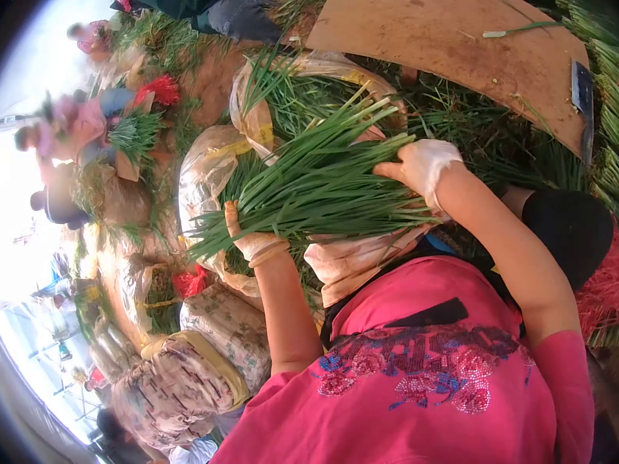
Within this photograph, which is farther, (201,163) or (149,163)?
(149,163)

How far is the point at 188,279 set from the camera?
3.899 feet

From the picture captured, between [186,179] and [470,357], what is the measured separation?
90.7 cm

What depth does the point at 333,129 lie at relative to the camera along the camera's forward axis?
33.7 centimetres

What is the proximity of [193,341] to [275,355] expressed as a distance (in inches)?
26.74

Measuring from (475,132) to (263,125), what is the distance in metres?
0.639

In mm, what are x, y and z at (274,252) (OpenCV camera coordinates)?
(-55, 33, 374)

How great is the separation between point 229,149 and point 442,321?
0.741 m

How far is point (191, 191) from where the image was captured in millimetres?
763

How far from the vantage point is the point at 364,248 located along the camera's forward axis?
1.261ft

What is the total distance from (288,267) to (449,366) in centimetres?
27.5

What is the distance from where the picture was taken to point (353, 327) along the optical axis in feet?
1.051

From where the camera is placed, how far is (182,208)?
852 mm

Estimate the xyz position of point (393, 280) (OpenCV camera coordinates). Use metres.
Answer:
(0.127, 0.073, 0.339)

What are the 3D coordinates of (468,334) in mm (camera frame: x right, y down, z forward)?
(153, 101, 178)

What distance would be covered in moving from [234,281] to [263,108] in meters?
0.599

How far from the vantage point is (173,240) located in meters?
1.271

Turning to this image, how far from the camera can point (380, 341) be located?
8.39 inches

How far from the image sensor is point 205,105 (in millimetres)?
1054
